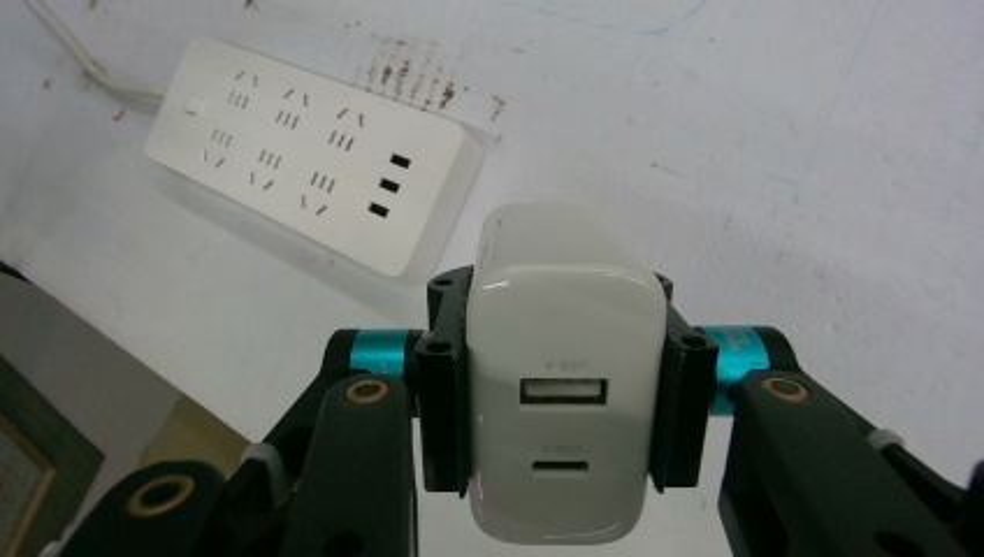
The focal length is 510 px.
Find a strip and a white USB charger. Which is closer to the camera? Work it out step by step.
Strip: at (314, 149), depth ≈ 28.3 cm
White USB charger: at (567, 411), depth ≈ 8.3 cm
Depths: 8.3 < 28.3
Answer: white USB charger
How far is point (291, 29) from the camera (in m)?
0.338
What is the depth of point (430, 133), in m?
0.260
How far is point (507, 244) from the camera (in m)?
0.086
